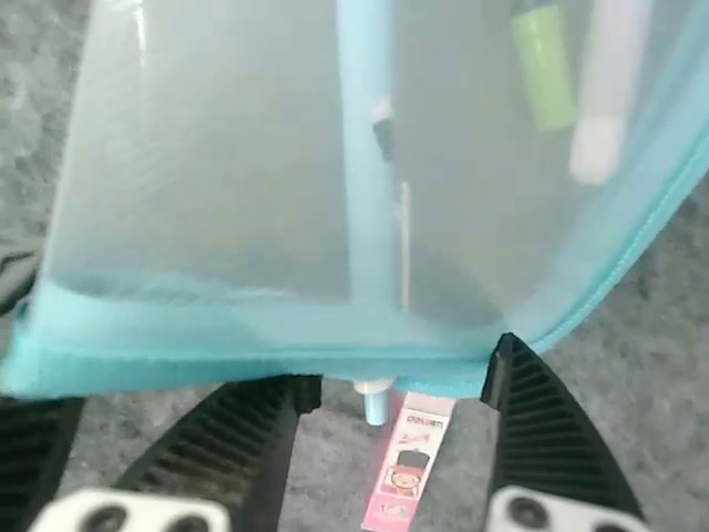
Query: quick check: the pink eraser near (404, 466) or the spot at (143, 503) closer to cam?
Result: the spot at (143, 503)
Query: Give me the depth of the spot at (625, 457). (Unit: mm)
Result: 176 mm
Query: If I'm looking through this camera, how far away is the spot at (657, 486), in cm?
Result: 18.0 cm
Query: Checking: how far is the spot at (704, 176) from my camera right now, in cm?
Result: 14.1 cm
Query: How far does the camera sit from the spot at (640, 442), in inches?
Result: 6.8 in
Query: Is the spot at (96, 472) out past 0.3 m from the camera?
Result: no
